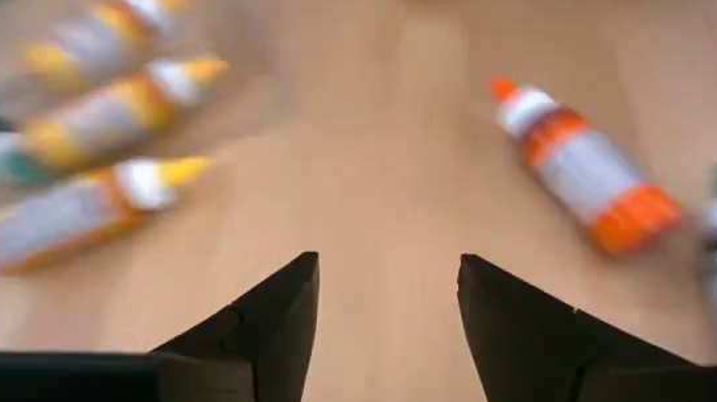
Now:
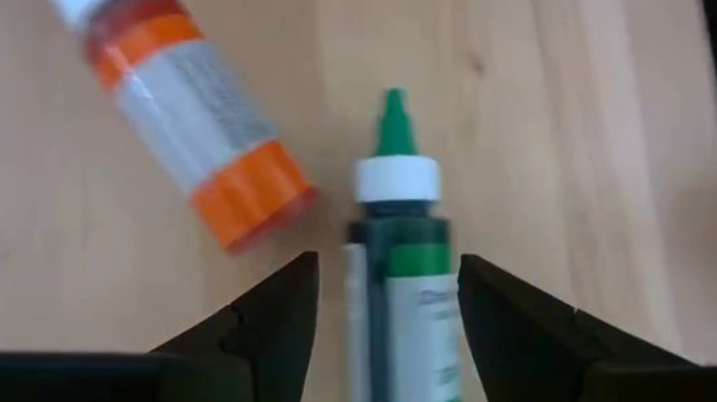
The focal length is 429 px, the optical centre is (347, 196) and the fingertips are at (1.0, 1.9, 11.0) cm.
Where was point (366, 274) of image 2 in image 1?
out of view
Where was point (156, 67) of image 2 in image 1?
[571, 145]
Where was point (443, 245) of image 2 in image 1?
out of view
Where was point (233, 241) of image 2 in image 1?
[626, 246]
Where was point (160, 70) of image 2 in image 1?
[573, 146]
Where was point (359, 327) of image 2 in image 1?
out of view
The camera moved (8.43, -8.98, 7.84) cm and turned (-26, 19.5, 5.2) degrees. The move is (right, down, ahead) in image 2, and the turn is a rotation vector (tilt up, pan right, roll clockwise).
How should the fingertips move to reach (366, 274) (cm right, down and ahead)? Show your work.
Match in image 1: out of view, so can't triangulate
Depth ≈ 12.9 cm
Right of the camera = (x - centre x) * depth / focal length = (366 - 347) * 12.9 / 429 = 0.6 cm
Down from the camera = (y - centre y) * depth / focal length = (274 - 196) * 12.9 / 429 = 2.3 cm
From the fingertips = (right, down, depth) - fingertips = (0.6, 2.3, 12.9) - (1.0, 1.9, 11.0) = (-0.4, 0.4, 1.9) cm
Between the fingers? no
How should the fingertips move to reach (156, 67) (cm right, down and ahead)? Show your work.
Match in image 1: (571, 145)
Lens distortion: small
With the camera's turn undone = (571, 145) rotated by (26, -19.5, -5.2) degrees = (414, -78)
Shift in x = 414 - 156 = 258 px
Pixels from centre = 414 - 347 = 67 px
Depth = (focal length * move right - pixels from centre * move ahead) / shift = (429 * 8.43 - 67 * 7.84) / 258 = (3616.47 - 525.28) / 258 = 3091.19 / 258 = 12.0 cm
Right of the camera = (x - centre x) * depth / focal length = (156 - 347) * 12.0 / 429 = -5.3 cm
Down from the camera = (y - centre y) * depth / focal length = (67 - 196) * 12.0 / 429 = -3.6 cm
From the fingertips = (right, down, depth) - fingertips = (-5.3, -3.6, 12.0) - (1.0, 1.9, 11.0) = (-6.3, -5.5, 1.0) cm
Between the fingers? no
